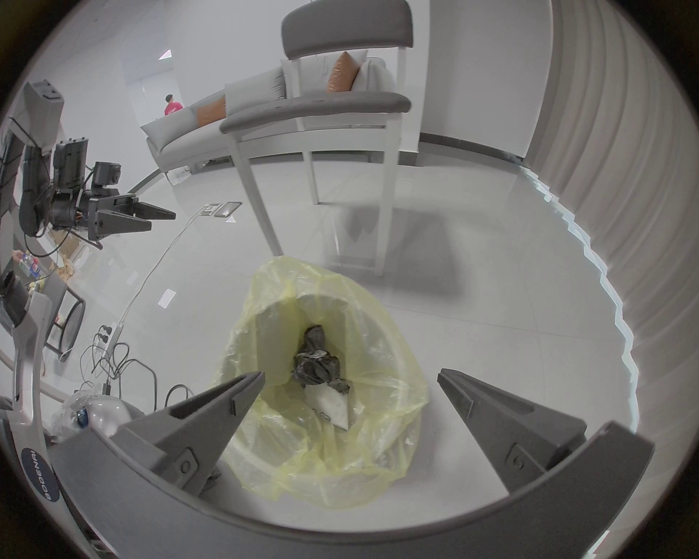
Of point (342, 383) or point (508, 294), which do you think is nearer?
point (342, 383)

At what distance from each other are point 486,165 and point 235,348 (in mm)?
1907

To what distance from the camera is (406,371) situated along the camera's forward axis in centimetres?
18.0

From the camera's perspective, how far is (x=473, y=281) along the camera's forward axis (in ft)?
1.73

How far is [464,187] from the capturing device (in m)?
0.91

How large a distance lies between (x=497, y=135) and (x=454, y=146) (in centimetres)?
43.2

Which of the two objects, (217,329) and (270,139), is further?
(217,329)

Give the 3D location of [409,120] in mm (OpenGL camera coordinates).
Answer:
(355, 930, -865)

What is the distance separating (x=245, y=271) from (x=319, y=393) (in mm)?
483

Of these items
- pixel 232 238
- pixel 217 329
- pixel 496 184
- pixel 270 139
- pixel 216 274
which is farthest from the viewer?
pixel 496 184

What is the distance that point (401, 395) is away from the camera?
166mm

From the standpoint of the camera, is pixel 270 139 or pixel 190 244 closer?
pixel 270 139

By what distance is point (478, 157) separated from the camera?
128.0 centimetres

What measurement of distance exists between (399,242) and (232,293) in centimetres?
58.6

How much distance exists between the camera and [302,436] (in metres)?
0.17

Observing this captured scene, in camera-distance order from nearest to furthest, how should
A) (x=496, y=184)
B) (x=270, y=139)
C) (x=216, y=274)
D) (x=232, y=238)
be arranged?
1. (x=270, y=139)
2. (x=216, y=274)
3. (x=232, y=238)
4. (x=496, y=184)

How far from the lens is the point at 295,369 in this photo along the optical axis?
0.26m

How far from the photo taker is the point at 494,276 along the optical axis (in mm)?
534

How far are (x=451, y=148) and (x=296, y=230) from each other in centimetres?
169.5

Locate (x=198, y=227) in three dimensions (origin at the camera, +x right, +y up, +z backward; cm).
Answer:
(-79.0, 28.1, -81.5)

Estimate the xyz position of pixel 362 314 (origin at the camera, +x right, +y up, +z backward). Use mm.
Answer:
(17, -41, -226)

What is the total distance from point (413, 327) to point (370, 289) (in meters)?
0.16

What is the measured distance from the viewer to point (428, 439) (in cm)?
30.2
